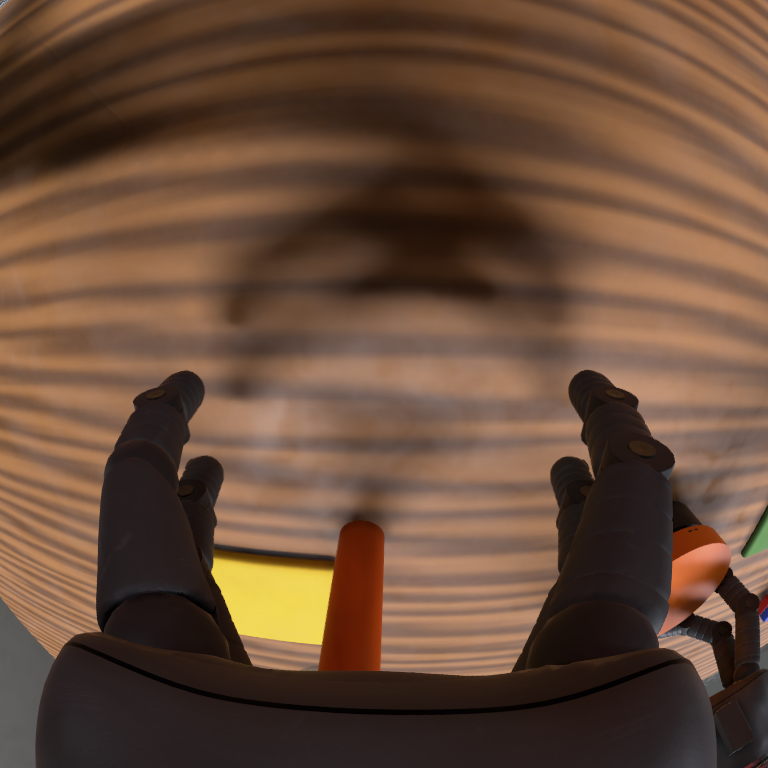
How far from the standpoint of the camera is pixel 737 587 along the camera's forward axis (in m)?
0.155

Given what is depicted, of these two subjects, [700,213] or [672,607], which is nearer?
[700,213]

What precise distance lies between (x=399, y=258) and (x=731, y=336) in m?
0.198

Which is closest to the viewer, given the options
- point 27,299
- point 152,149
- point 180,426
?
point 180,426

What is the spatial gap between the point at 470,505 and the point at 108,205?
24.6 cm

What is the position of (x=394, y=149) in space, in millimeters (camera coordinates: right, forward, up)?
(4, 133, 94)

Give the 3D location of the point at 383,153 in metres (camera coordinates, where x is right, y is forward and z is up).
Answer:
(0.000, 0.134, 0.093)

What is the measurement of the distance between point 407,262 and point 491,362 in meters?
0.058

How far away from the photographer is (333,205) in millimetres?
142

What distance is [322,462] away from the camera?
0.615 feet

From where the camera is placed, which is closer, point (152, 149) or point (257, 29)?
point (257, 29)

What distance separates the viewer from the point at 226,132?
0.129 metres

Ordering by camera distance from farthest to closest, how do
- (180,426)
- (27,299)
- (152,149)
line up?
1. (27,299)
2. (152,149)
3. (180,426)

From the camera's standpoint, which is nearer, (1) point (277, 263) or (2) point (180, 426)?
(2) point (180, 426)

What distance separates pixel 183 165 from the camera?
5.27 inches

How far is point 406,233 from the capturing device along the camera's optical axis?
146 millimetres

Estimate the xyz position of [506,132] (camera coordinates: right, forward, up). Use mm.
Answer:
(51, 128, 104)

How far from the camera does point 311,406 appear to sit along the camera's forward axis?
0.176 meters

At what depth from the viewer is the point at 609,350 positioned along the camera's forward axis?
16.2 cm

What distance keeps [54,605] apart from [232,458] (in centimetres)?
42.9

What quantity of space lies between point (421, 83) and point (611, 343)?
0.478 ft

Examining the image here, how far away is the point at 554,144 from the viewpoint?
128 mm

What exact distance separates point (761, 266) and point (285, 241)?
10.47 inches
